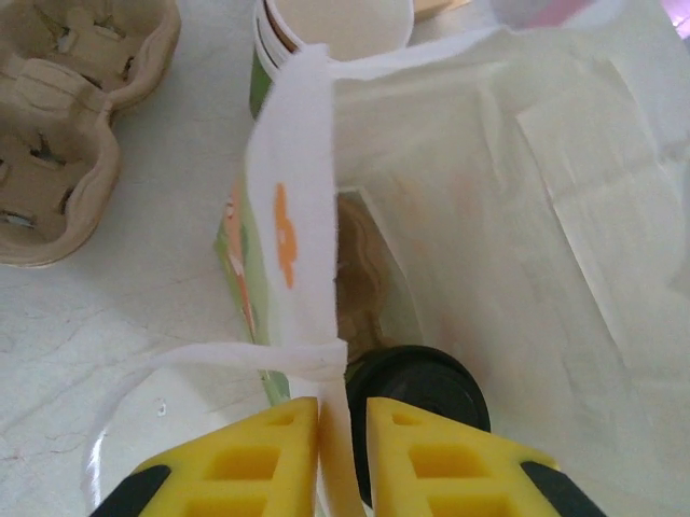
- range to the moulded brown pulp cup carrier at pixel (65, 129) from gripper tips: 26.8 centimetres
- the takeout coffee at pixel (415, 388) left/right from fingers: 3.9 centimetres to the right
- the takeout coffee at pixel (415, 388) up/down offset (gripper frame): 8.4 centimetres down
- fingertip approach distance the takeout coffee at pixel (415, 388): 10.0 centimetres
